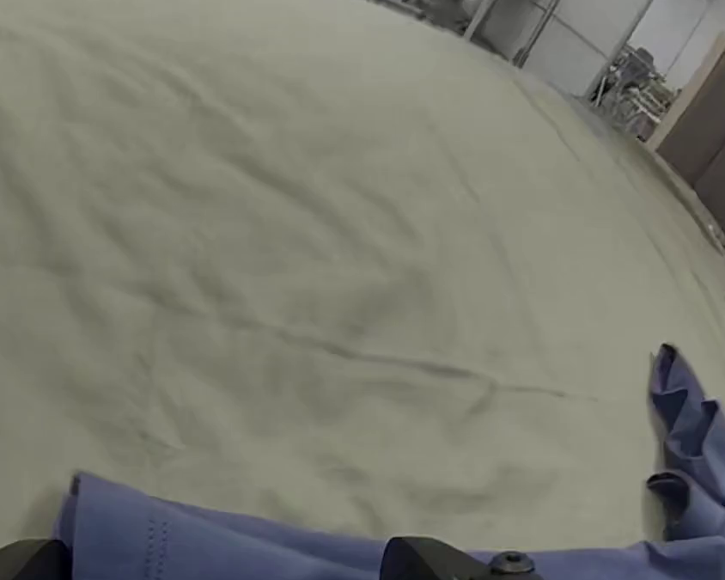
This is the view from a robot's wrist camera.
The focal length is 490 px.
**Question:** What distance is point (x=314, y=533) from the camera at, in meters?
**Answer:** 0.136 m

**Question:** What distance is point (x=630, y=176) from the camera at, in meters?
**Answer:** 0.711 m

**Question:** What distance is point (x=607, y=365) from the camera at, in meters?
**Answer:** 0.290 m

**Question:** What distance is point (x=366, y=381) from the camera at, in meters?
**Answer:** 0.186 m

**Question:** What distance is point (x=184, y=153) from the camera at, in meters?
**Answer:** 0.231 m

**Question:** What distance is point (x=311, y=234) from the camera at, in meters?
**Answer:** 0.231 m

